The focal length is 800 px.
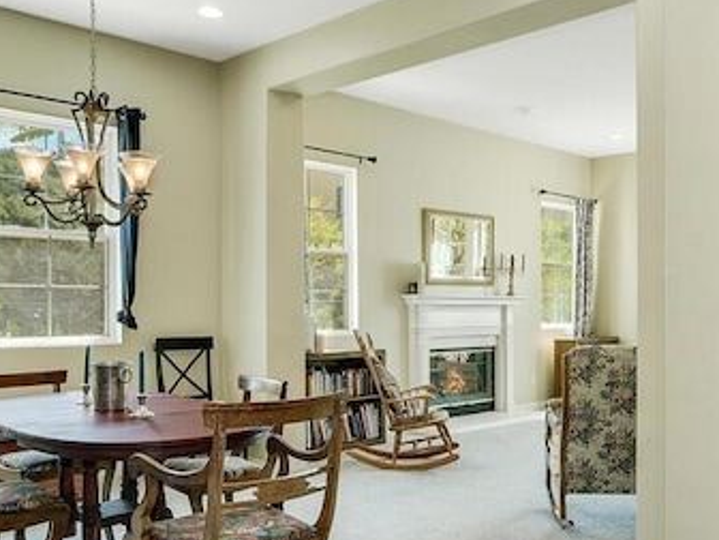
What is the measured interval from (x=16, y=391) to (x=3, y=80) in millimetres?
1897

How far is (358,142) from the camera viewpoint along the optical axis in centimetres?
709

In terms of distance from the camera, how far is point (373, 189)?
23.6 ft

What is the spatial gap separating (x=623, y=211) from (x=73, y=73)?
6.08 m

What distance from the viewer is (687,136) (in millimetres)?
2957

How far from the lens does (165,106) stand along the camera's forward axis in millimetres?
5913

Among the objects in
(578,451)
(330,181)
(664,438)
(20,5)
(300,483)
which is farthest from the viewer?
(330,181)

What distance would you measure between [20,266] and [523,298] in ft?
16.1

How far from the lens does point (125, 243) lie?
5561 millimetres

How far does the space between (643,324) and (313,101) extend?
163 inches

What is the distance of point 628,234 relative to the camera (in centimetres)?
902

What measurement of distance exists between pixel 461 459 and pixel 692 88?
3.68 meters

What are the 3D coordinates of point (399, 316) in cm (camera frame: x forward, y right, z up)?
(737, 38, -43)

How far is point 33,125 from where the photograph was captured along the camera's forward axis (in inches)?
214

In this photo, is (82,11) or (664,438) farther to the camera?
(82,11)

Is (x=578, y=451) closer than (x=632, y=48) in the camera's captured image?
Yes

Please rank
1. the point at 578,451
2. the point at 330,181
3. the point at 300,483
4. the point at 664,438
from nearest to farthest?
the point at 300,483 → the point at 664,438 → the point at 578,451 → the point at 330,181

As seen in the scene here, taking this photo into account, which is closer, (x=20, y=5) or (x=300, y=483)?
(x=300, y=483)

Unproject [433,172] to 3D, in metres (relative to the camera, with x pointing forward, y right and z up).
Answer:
(7.66, 0.73, 0.93)

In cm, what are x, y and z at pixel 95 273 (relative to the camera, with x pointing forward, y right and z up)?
(565, -175, -3)

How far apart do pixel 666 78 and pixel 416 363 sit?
4.70m

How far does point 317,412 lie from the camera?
2.62m

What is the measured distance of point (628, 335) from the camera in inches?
348
